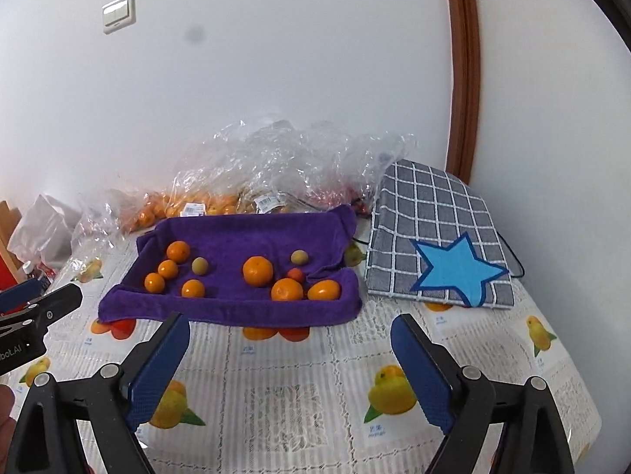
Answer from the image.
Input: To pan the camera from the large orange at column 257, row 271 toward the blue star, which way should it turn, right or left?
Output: right
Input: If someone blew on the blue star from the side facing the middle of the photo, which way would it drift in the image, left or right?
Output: right
